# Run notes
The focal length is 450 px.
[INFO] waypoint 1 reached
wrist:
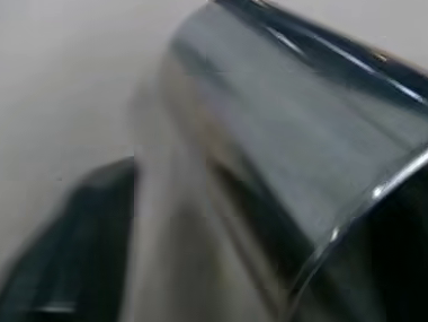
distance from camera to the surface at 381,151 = 7 cm
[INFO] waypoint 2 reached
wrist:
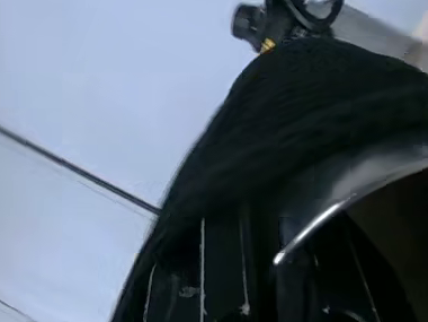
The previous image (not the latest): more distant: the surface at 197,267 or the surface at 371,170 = The surface at 197,267
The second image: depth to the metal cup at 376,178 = 7 cm
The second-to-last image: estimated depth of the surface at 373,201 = 7 cm
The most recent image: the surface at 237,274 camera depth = 6 cm
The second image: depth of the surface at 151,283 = 7 cm
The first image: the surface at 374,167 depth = 7 cm
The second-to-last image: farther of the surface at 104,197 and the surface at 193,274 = The surface at 193,274
